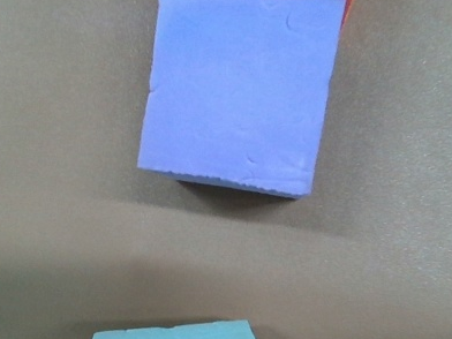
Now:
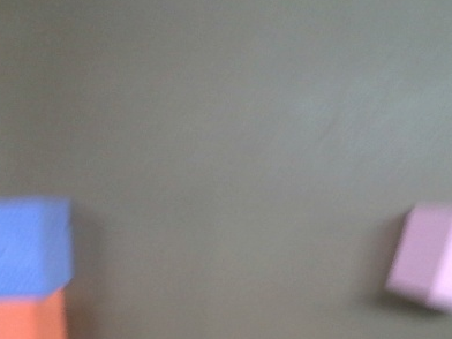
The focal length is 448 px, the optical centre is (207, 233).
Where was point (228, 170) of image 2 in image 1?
out of view
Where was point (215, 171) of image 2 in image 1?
out of view
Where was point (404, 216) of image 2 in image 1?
out of view
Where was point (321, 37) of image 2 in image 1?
out of view
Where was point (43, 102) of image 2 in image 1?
out of view
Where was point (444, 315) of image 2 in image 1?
out of view
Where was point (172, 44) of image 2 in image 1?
out of view
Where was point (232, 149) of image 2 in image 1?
out of view
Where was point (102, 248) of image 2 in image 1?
out of view
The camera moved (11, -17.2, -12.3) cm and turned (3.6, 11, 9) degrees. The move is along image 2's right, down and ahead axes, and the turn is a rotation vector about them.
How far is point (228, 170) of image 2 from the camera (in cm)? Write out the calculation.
Match in image 1: out of view, so can't triangulate
Depth ≈ 31.8 cm
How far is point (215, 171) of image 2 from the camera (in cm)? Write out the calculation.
Match in image 1: out of view, so can't triangulate
Depth ≈ 31.8 cm
